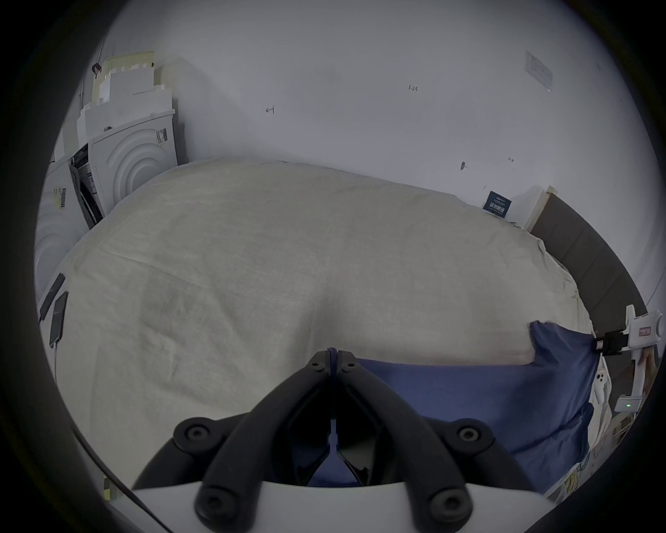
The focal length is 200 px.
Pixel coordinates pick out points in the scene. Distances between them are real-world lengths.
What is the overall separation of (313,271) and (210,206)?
0.363m

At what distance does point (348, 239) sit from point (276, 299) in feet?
0.671

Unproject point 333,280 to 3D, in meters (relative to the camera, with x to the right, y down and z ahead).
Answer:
(0.000, 0.022, 0.324)

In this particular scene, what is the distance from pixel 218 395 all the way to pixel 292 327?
13.4cm

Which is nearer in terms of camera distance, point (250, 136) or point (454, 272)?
point (454, 272)

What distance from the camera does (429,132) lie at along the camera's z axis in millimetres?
692

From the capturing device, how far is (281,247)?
0.364 meters

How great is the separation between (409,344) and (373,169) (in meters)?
0.852

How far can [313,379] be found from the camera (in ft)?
0.257

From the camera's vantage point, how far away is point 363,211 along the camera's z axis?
516 mm

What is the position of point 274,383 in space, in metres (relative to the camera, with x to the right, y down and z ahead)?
(-0.069, 0.136, 0.199)

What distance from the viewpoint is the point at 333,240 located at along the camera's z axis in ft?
1.311

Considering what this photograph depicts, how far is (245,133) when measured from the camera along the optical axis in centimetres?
81.2

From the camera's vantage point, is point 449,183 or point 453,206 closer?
point 453,206

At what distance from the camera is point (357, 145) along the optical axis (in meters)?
0.804

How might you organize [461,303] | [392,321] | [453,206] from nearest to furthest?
[392,321] → [461,303] → [453,206]

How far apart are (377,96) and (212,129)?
89.3cm

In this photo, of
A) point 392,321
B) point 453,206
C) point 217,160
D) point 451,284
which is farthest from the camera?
point 217,160

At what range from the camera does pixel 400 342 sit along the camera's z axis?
25.8 cm

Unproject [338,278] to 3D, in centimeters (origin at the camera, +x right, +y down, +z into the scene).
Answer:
(0.7, 1.9, 32.8)

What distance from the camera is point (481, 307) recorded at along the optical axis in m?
0.323

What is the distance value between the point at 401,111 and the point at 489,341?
0.912 metres

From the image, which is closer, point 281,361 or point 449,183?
point 281,361
